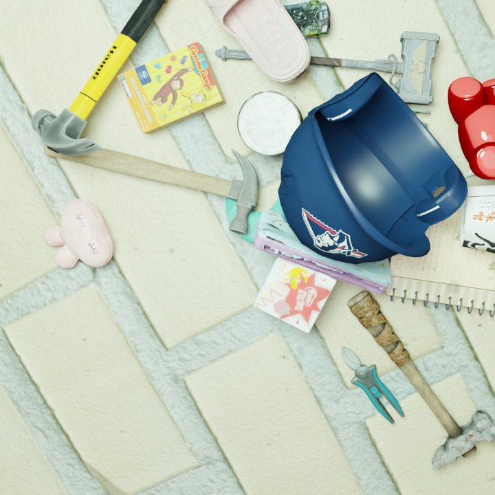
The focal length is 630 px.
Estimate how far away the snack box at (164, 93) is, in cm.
92.4
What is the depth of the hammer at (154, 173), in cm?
94.7
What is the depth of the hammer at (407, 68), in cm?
92.0
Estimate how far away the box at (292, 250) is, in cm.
92.7
